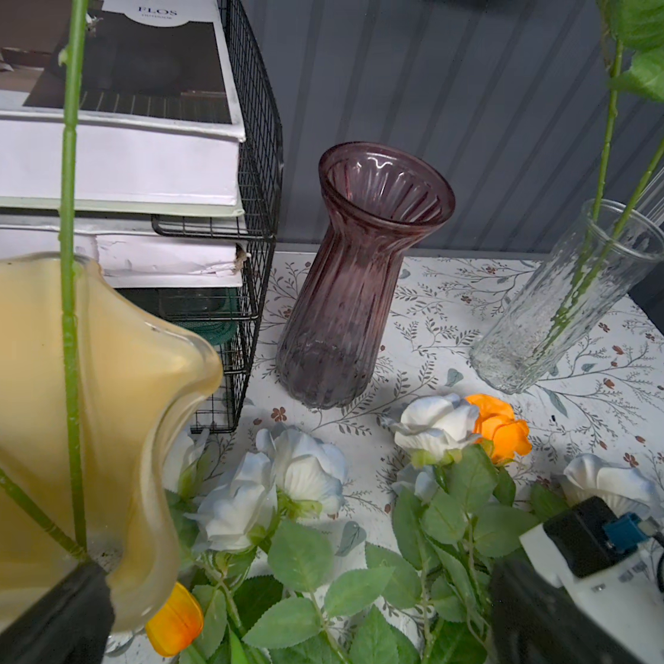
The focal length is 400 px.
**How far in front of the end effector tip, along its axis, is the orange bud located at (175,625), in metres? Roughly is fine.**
0.09 m

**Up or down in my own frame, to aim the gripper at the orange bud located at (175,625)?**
down

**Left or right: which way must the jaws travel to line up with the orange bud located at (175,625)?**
left

